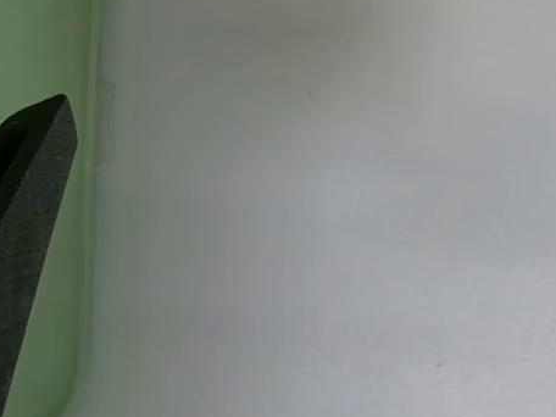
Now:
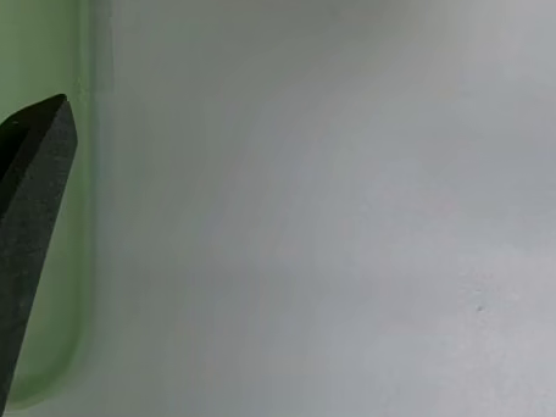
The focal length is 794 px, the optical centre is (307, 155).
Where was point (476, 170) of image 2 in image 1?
[436, 236]
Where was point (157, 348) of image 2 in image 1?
[147, 397]
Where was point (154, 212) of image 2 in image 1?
[148, 272]
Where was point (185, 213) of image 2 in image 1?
[176, 273]
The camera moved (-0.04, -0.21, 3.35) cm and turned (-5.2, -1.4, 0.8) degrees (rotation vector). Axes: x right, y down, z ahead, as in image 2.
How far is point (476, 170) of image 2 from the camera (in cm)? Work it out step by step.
Match in image 1: (436, 236)
Lens distortion: small
Without the rotation = (436, 236) rotated by (5.2, 1.4, -0.8) degrees = (456, 162)
Disparity in x = 456 - 476 = -20 px
Pixels from centre = 456 - 307 = 149 px
Depth = (focal length × move right - pixels from centre × move ahead) / disparity = (794 × (-0.04) - 149 × 3.35) / (-20) = (-31.76 - 499.15) / (-20) = -530.91 / (-20) = 26.5 cm
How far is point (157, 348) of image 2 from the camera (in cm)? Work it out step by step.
Match in image 1: (147, 397)
Lens distortion: small
Without the rotation = (147, 397) rotated by (5.2, 1.4, -0.8) degrees = (173, 321)
Disparity in y = 321 - 348 = -27 px
Pixels from centre = 321 - 155 = 166 px
Depth = (focal length × move down - pixels from centre × move ahead) / disparity = (794 × (-0.21) - 166 × 3.35) / (-27) = (-166.74 - 556.1) / (-27) = -722.84 / (-27) = 26.8 cm
